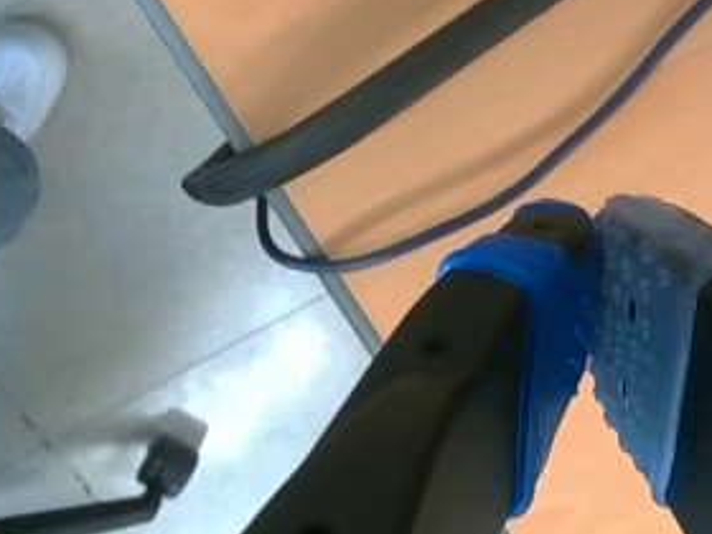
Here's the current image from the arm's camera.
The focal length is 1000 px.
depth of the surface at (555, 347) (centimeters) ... 11.8
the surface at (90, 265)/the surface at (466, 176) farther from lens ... surface at (90, 265)
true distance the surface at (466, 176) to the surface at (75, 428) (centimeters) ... 100.5
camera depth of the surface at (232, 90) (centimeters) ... 36.1
